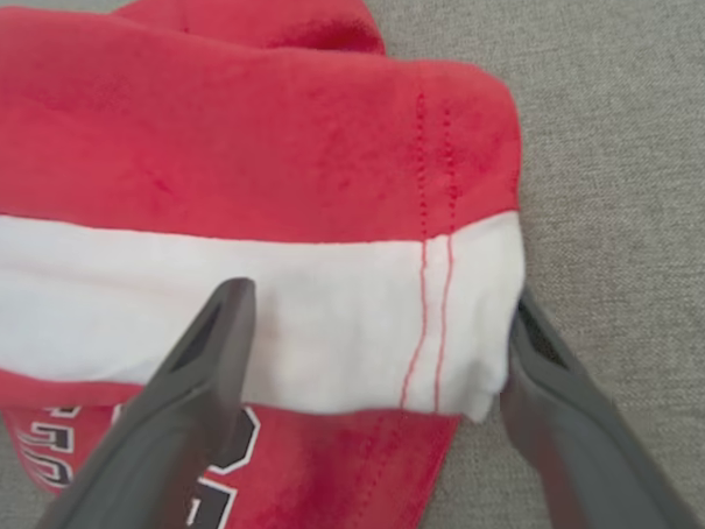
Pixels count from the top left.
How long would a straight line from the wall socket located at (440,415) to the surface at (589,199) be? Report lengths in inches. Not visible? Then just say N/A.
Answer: N/A
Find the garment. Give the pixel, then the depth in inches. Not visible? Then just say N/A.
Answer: (167,128), 5.7in
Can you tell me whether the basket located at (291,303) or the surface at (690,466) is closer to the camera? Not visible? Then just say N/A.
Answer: N/A
